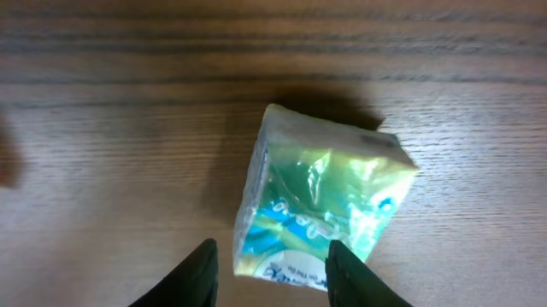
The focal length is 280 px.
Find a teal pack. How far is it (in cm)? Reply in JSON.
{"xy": [333, 170], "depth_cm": 9.2}
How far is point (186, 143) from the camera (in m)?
0.111
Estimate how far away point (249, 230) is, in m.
0.103
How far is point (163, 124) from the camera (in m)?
0.107
